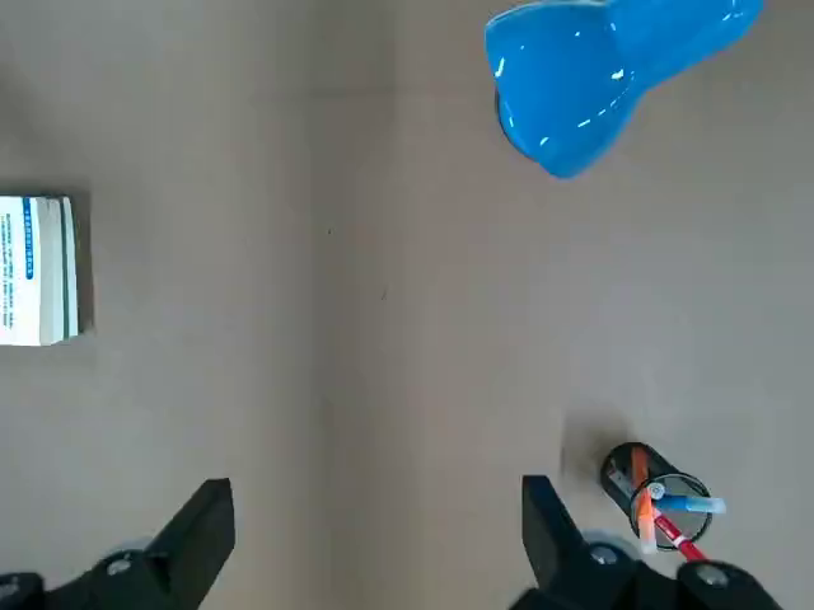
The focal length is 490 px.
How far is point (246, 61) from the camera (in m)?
0.571
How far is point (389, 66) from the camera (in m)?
0.569
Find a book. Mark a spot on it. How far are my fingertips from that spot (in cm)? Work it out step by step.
Where the fingertips would meet: at (381, 479), depth: about 15.6 cm
Book: at (38, 228), depth: about 54.8 cm
Ahead = object depth - fingertip depth = 54.8 - 15.6 = 39.2 cm
Right of the fingertips: about -40.7 cm
Down from the fingertips: about -14.4 cm
Straight-line distance = sqrt(ahead^2 + right^2 + down^2) = sqrt(39.2^2 + (-40.7)^2 + (-14.4)^2) = 58.3 cm
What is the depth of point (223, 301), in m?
0.601
